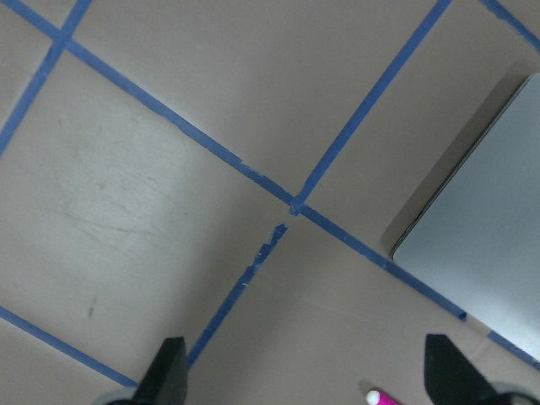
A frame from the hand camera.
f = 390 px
how far away is the surface at (37, 126) from the camera in this shot
Answer in cm. Answer in JSON. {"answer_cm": 33.7}
Quick one: depth of the surface at (278, 183), in cm? Answer in JSON. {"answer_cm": 35.7}
The surface at (431, 30) — depth, in cm? Answer in JSON. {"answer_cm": 33.8}
How far is the surface at (371, 96) from me, looking through this camera, in cm? Answer in JSON. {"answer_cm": 34.6}
distance from camera to the surface at (389, 213), in cm? Answer in JSON. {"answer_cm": 36.7}
Please report the distance between the lens and the surface at (309, 269). Answer in cm. Answer in JSON. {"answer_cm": 37.3}
